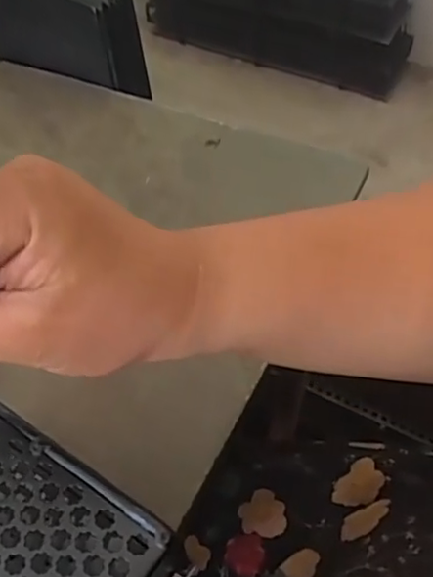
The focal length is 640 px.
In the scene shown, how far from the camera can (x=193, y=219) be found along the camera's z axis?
0.483 m

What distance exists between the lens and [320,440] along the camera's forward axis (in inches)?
21.75

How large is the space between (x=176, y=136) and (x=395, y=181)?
827 mm

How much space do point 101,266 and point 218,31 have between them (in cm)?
133.5

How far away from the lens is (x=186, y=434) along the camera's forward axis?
15.01 inches

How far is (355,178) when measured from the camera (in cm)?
52.8

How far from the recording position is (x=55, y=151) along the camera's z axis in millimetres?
542

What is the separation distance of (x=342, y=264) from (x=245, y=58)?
1.317 m

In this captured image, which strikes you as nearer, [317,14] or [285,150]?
[285,150]

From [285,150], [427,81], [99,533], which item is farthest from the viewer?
[427,81]

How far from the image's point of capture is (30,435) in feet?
0.921

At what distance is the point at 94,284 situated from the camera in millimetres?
227

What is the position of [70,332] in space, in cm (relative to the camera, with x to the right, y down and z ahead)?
(-5.2, 1.6, 22.5)

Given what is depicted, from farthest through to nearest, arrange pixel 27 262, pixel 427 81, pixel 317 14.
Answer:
pixel 427 81 > pixel 317 14 > pixel 27 262

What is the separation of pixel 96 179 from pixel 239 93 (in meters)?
0.917

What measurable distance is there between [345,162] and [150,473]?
11.68 inches

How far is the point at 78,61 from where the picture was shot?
582 millimetres

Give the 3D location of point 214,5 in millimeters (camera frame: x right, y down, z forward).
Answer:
(-6, -572, 1387)

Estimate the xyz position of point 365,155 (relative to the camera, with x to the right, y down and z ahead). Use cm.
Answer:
(29.4, -26.0, 132.4)

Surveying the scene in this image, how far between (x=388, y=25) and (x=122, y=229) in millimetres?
1287

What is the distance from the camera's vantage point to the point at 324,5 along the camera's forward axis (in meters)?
1.285

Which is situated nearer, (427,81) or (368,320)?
(368,320)

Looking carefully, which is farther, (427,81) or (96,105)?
(427,81)
